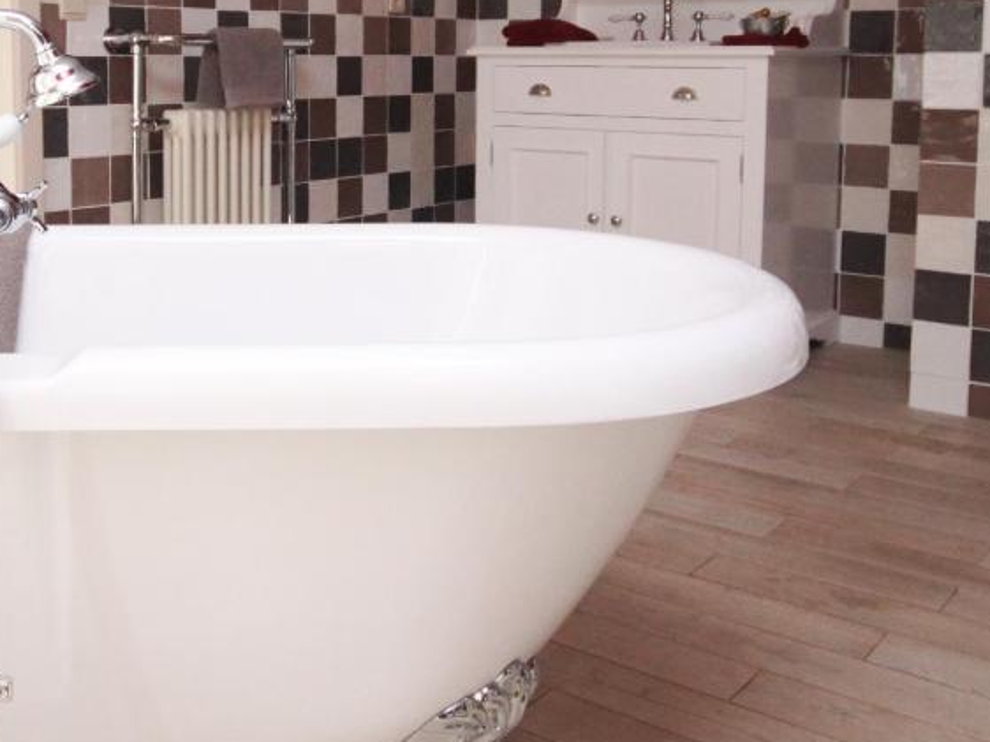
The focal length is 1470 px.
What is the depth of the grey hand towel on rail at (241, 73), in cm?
391.0
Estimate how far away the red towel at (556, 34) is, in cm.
421.5
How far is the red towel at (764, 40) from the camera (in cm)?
388.1
